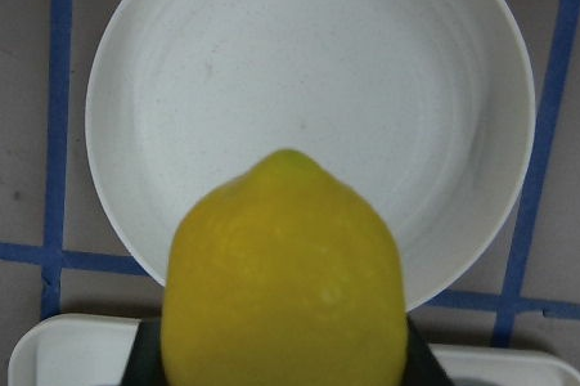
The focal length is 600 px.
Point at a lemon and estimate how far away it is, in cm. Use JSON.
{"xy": [284, 326], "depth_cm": 11.8}
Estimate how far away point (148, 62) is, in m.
0.274
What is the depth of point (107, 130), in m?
0.271
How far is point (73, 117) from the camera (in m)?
0.290
